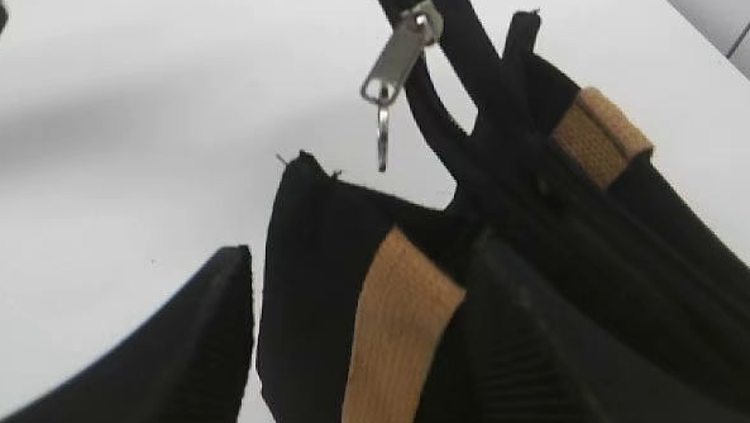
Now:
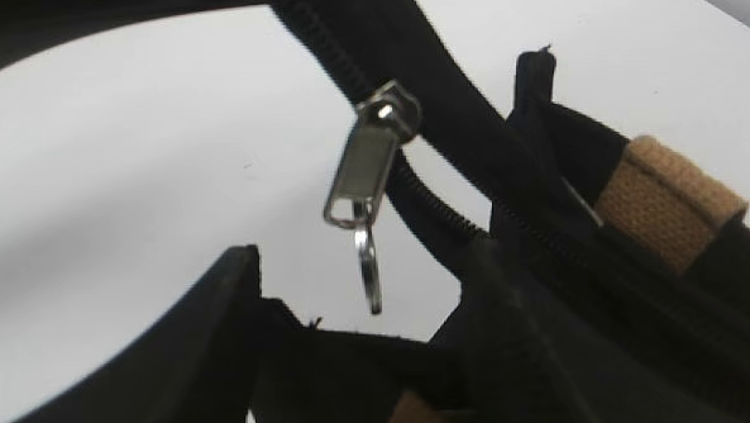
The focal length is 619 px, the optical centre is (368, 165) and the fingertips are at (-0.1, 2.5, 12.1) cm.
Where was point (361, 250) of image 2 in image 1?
[382, 123]
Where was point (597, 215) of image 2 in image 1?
[549, 142]
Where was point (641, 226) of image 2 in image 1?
[578, 155]
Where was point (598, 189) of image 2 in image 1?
[553, 125]
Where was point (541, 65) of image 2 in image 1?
[530, 23]
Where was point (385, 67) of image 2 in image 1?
out of view
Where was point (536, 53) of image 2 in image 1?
[527, 13]
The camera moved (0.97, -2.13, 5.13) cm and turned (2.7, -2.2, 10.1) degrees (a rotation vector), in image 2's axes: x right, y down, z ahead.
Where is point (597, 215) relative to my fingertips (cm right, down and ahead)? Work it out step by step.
Same point in image 1: (549, 142)
Lens distortion: small
With the camera's turn undone = (549, 142) rotated by (-2.7, 2.2, -10.1) degrees = (570, 137)
Disparity in y = 137 - 215 = -78 px
Pixels from centre = 137 - 165 = -28 px
Depth = (focal length · move down - pixels from centre · move ahead) / disparity = (619 · (-2.13) - (-28) · 5.13) / (-78) = (-1318.47 - (-143.64)) / (-78) = -1174.83 / (-78) = 15.1 cm
Right of the camera = (x - centre x) · depth / focal length = (597 - 368) · 15.1 / 619 = 5.6 cm
Down from the camera = (y - centre y) · depth / focal length = (215 - 165) · 15.1 / 619 = 1.2 cm
From the fingertips = (right, down, depth) - fingertips = (5.6, 1.2, 15.1) - (-0.1, 2.5, 12.1) = (5.7, -1.3, 3.0) cm
Would the fingertips close on that exact spot? no
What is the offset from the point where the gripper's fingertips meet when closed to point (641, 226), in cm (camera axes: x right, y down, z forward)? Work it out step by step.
Same point in image 1: (578, 155)
Lens distortion: small
With the camera's turn undone = (578, 155) rotated by (-2.7, 2.2, -10.1) degrees = (602, 145)
Disparity in y = 145 - 226 = -81 px
Pixels from centre = 145 - 165 = -20 px
Depth = (focal length · move down - pixels from centre · move ahead) / disparity = (619 · (-2.13) - (-20) · 5.13) / (-81) = (-1318.47 - (-102.6)) / (-81) = -1215.87 / (-81) = 15.0 cm
Right of the camera = (x - centre x) · depth / focal length = (641 - 368) · 15.0 / 619 = 6.6 cm
Down from the camera = (y - centre y) · depth / focal length = (226 - 165) · 15.0 / 619 = 1.5 cm
From the fingertips = (right, down, depth) - fingertips = (6.6, 1.5, 15.0) - (-0.1, 2.5, 12.1) = (6.7, -1.0, 2.9) cm
Would the fingertips close on that exact spot? no
